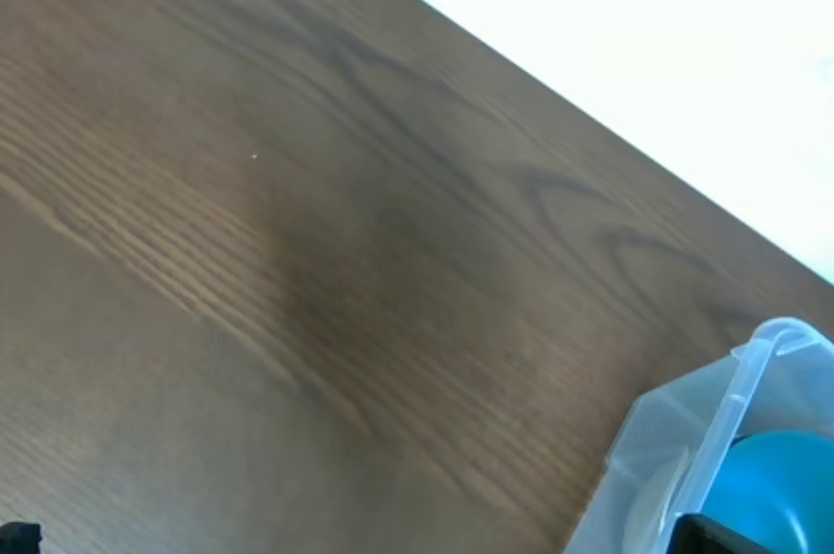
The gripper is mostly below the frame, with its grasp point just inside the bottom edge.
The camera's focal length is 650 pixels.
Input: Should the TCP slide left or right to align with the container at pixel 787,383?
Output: right
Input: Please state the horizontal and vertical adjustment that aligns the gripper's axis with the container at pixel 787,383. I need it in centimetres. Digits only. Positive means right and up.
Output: (28, -14)
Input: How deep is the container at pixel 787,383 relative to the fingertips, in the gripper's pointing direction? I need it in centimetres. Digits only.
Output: 28
